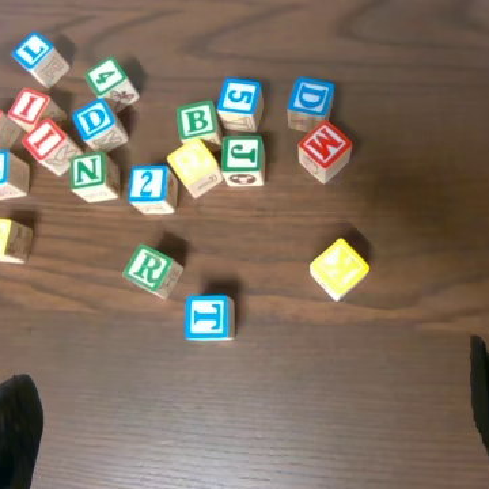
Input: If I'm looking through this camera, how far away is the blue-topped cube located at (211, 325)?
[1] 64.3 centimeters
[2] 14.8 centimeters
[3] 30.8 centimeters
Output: [3]
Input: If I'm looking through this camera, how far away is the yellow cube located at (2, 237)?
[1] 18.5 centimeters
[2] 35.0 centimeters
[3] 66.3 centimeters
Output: [2]
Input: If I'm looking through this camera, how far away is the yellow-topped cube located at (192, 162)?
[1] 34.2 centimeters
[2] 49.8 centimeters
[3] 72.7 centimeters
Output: [1]
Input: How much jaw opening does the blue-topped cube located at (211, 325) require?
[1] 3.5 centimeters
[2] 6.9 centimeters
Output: [1]
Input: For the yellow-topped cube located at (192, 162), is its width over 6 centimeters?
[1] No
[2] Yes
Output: [1]
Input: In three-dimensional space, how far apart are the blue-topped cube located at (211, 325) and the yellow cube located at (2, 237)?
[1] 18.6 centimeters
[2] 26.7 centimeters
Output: [1]
